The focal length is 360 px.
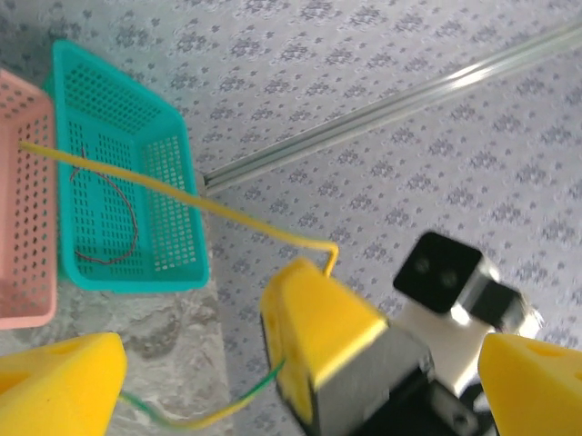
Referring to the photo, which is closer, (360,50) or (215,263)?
(360,50)

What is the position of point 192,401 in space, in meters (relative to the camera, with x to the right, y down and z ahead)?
(-0.185, 0.328, 0.633)

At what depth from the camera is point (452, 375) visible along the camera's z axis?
6.97 inches

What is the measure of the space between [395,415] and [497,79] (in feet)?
2.590

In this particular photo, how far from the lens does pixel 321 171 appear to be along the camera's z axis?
85.6 centimetres

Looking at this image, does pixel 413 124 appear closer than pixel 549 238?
No

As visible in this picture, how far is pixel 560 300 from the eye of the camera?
1.991ft

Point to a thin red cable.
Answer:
[135, 229]

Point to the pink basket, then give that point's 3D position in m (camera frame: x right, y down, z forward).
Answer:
(22, 181), at (-0.348, -0.048, 0.449)

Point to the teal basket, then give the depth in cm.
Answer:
(187, 181), 65.9 cm

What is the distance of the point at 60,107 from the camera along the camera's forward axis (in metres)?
0.446

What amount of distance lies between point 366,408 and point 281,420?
0.701 meters

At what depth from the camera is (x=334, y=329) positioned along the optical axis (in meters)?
0.126

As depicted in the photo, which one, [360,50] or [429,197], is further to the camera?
[429,197]

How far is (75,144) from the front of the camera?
0.573 metres

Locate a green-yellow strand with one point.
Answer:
[205, 420]

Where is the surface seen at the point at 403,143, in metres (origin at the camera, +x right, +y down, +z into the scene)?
(0.239, -0.167, 0.789)

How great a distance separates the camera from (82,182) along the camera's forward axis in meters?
0.562

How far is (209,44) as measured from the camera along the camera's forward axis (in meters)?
0.572

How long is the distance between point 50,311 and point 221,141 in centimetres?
53.7

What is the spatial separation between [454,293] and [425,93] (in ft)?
2.298
